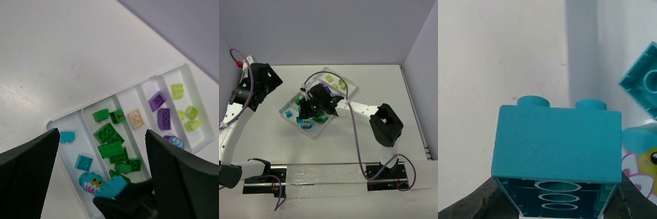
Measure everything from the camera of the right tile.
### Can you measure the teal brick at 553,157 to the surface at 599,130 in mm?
14 mm.

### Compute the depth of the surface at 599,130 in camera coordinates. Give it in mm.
97 mm.

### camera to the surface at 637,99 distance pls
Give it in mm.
212 mm.

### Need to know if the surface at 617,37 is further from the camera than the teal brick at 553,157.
Yes.

